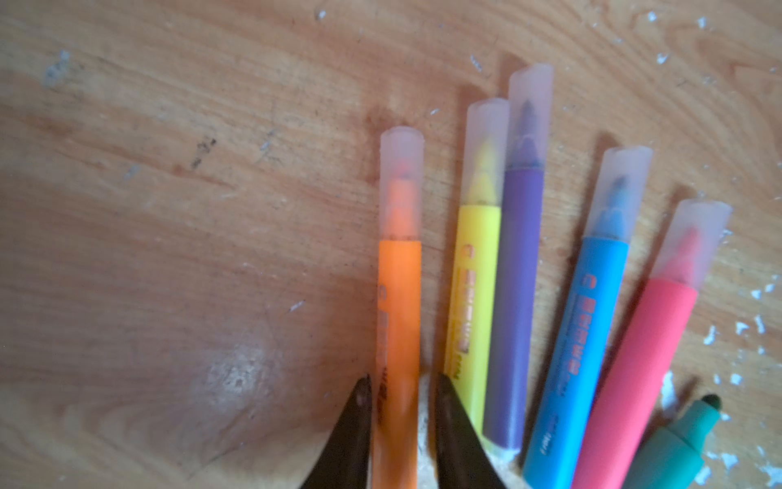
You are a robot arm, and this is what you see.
<question>If only the right half of the picture were kept, would the translucent pen cap at <617, 197> be cropped out?</question>
<answer>no</answer>
<question>If the translucent pen cap at <617, 197> were shoved to the right across the picture, would it head toward the edge or the middle?</question>
<answer>the edge</answer>
